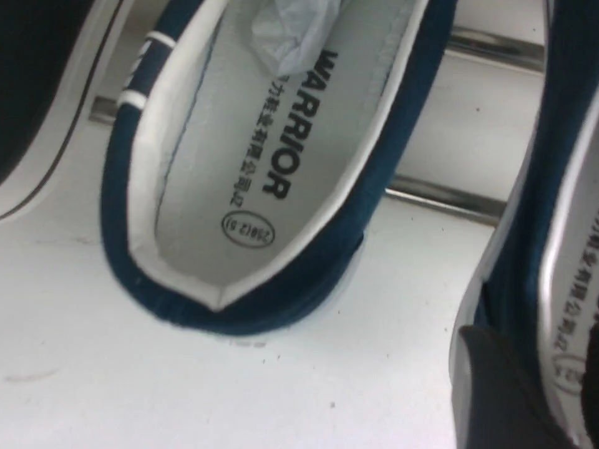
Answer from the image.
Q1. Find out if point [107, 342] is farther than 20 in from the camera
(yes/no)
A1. no

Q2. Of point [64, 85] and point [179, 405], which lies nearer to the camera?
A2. point [64, 85]

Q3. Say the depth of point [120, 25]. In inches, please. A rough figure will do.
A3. 8 in

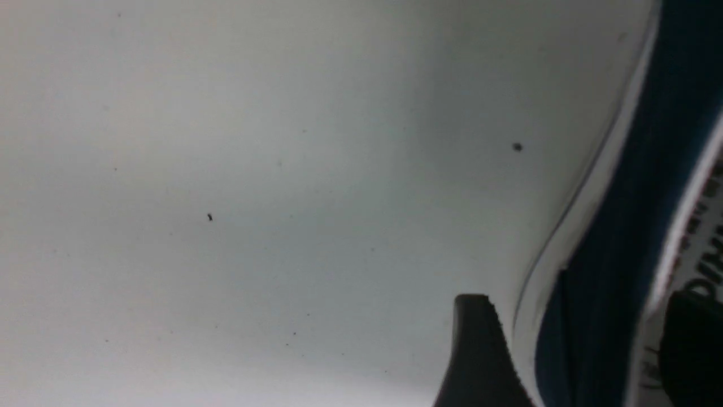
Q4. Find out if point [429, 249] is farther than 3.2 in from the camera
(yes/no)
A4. yes

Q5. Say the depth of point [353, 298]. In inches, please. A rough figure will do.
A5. 7 in

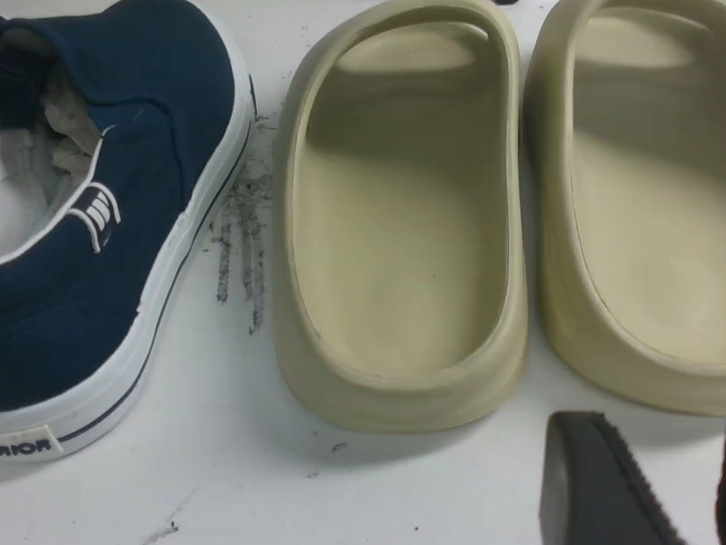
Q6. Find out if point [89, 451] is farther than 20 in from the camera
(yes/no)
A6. no

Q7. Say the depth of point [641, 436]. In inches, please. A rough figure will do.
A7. 10 in

